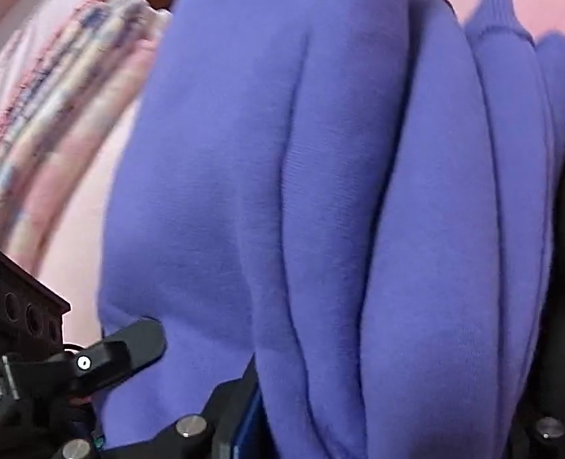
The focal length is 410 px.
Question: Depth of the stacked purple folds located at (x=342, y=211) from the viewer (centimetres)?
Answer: 8.2 centimetres.

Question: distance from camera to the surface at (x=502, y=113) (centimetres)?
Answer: 8.3 centimetres.

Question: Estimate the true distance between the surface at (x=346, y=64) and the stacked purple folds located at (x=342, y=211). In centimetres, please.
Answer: 3.4 centimetres.

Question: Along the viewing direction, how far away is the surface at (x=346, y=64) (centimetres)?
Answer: 8.5 centimetres.

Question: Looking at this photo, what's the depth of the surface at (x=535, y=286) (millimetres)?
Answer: 74 millimetres.

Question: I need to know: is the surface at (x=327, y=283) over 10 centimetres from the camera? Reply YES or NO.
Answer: NO.

